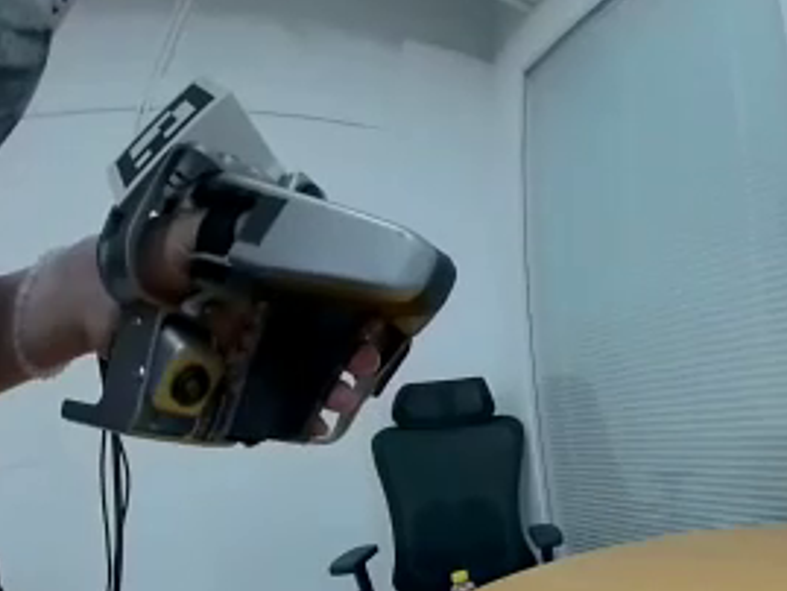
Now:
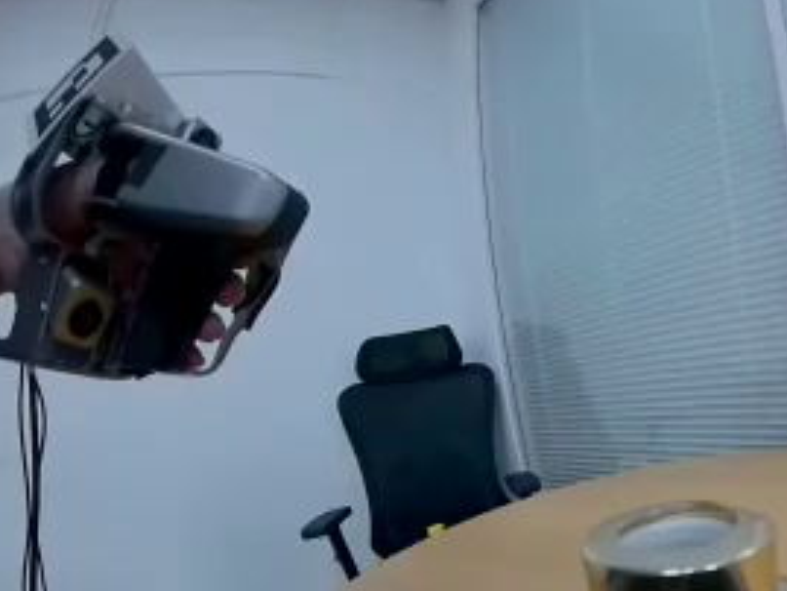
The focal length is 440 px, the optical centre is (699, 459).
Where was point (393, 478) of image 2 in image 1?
[420, 520]
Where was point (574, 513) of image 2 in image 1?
[602, 573]
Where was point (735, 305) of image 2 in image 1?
[758, 367]
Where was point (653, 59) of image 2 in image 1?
[680, 126]
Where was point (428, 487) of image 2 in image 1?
[453, 531]
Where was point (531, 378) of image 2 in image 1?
[558, 432]
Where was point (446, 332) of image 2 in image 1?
[480, 383]
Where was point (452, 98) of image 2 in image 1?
[487, 153]
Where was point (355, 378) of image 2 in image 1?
[390, 422]
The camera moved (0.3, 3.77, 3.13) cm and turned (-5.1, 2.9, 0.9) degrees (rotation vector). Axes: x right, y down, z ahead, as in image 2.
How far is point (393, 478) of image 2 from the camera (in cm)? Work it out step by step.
In image 1: (420, 520)
Lens distortion: too large to triangulate
Depth by eye ≈ 125.0 cm
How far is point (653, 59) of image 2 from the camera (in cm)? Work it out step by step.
In image 1: (680, 126)
Lens distortion: too large to triangulate
Depth by eye ≈ 82.1 cm
